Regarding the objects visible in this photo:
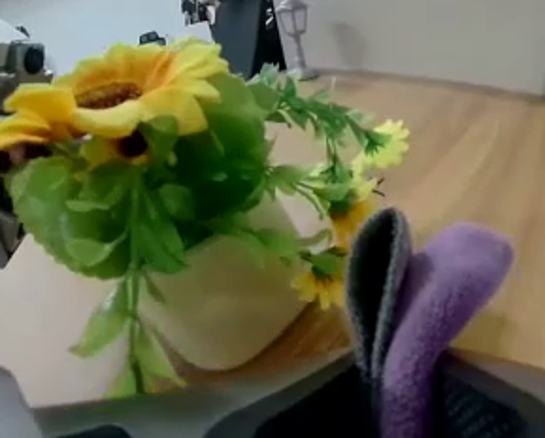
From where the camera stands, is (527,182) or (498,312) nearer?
(498,312)

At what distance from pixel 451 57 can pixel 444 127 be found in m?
0.251

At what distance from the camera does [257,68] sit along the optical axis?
32.90 inches

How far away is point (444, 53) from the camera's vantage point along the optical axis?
423mm

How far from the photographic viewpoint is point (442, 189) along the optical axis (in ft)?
0.705

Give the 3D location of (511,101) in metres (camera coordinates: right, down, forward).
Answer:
(0.366, -0.197, 0.318)

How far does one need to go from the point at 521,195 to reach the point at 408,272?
0.623ft

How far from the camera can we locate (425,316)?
7.7 centimetres

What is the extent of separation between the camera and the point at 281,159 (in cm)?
33.6

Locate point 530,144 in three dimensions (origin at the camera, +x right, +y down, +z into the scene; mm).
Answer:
(284, -88, 222)

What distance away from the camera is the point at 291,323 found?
17.8cm

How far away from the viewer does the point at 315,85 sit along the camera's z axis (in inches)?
22.35

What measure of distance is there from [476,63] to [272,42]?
2.004ft

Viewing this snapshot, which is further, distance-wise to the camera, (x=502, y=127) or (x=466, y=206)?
(x=502, y=127)

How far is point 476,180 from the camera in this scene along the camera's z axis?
8.29 inches

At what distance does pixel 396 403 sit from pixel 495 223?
0.557 feet

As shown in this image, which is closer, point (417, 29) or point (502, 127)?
point (502, 127)

